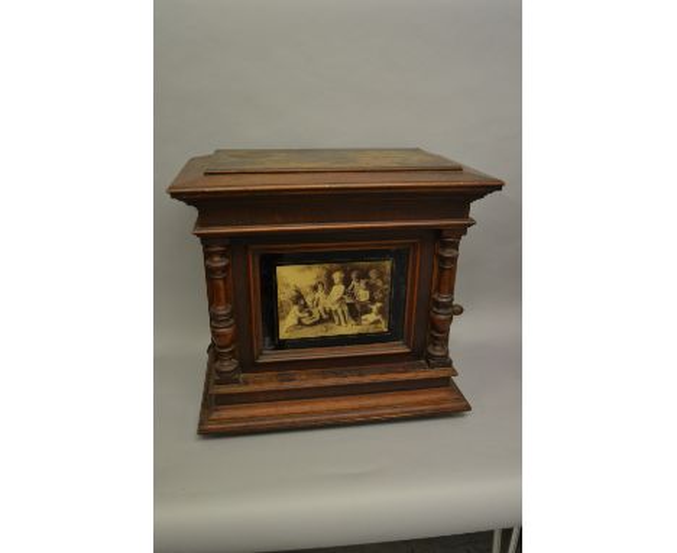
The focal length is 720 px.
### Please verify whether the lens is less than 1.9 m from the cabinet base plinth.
Yes

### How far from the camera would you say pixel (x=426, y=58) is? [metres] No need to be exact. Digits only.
1.5

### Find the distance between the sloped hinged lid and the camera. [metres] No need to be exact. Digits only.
1.3

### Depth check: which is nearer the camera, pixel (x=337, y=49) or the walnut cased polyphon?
walnut cased polyphon

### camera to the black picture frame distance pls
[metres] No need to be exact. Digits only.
1.2

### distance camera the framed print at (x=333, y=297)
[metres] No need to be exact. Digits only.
1.3

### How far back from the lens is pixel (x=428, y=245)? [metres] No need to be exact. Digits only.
1.3

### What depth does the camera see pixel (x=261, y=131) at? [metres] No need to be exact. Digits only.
1.5

